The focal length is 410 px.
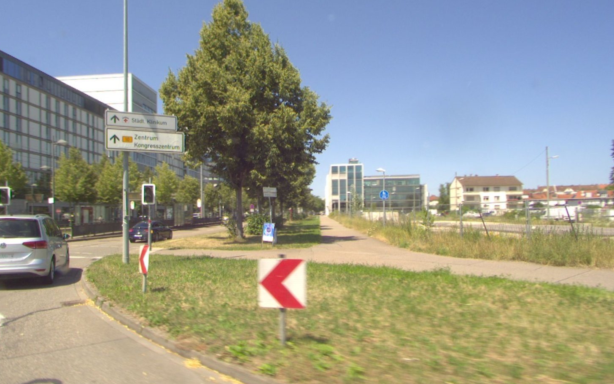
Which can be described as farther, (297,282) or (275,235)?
(275,235)

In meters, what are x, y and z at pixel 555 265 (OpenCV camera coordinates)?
(7.16, 2.05, 12.62)

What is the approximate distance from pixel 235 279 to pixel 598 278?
342 inches

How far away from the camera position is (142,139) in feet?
44.2

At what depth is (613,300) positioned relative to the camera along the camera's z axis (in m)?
7.77

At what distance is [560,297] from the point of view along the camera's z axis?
307 inches

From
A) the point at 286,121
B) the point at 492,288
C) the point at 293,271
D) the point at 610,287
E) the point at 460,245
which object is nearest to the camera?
the point at 492,288

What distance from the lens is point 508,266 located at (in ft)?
42.1

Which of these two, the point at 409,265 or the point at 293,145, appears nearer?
the point at 409,265

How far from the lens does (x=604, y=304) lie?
7304 mm

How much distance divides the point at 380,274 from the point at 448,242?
23.5 feet

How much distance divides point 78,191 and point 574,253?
1882 inches

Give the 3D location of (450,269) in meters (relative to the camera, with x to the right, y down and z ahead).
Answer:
(4.15, 2.18, 12.42)

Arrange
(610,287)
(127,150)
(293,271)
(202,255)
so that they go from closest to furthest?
1. (610,287)
2. (293,271)
3. (127,150)
4. (202,255)

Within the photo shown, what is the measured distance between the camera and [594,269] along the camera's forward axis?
39.4 ft

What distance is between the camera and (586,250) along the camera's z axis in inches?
490

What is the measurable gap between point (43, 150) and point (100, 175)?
60.7 feet

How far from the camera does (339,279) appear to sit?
10192 mm

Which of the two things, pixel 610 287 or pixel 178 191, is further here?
pixel 178 191

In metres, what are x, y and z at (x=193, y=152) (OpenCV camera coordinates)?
(-7.53, -2.53, 26.88)

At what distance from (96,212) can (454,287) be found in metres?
51.1

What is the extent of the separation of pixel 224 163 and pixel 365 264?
38.4ft

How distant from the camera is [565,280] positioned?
34.2ft
